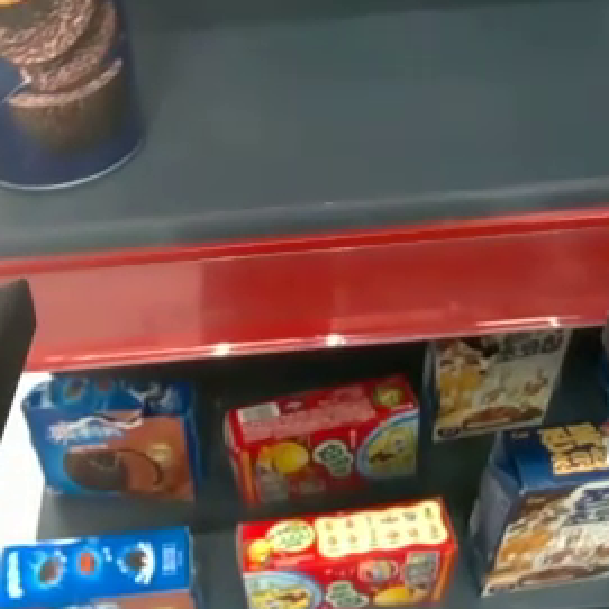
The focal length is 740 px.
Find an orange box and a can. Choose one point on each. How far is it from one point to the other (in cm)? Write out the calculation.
Orange box: pixel (342, 560), depth ≈ 49.7 cm
Can: pixel (14, 10), depth ≈ 20.7 cm
Offset in the image plane ≈ 26.8 cm
Depth offset = 49.7 - 20.7 = 29.0 cm
Total distance = √(offset in the image plane² + depth offset²) = √(26.8² + 29.0²) = 39.5 cm
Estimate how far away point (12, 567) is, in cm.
49.6
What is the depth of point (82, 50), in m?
0.223
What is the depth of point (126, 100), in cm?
24.8
